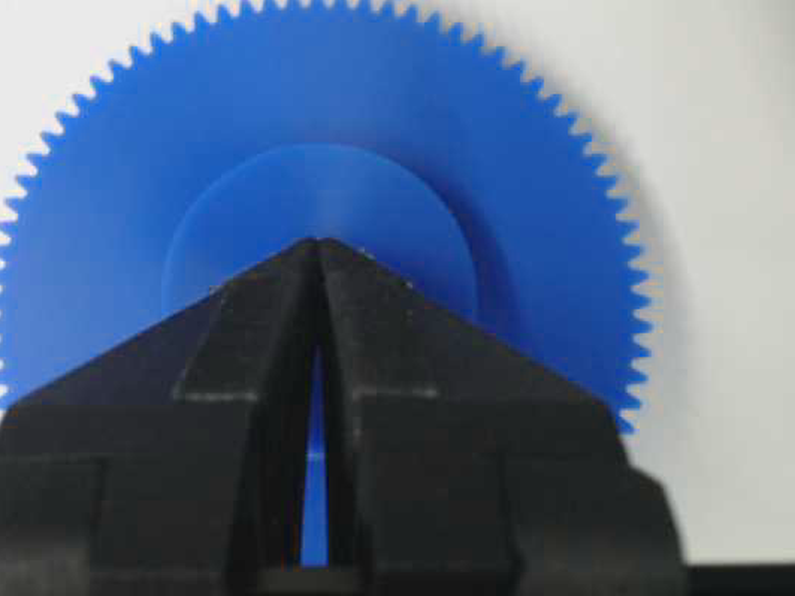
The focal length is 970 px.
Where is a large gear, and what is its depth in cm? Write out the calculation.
Position in the image: (363, 126)
Edge pixels: (26, 195), (618, 214)
Apparent span = sqrt((618 - 26)^2 + (214 - 195)^2) = 592 px
Real span: about 10.3 cm
Depth = focal length * real span / apparent span = 970 * 10.3 / 592 = 16.9 cm
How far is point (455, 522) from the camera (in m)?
0.07
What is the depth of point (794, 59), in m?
0.20
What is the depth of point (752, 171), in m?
0.19
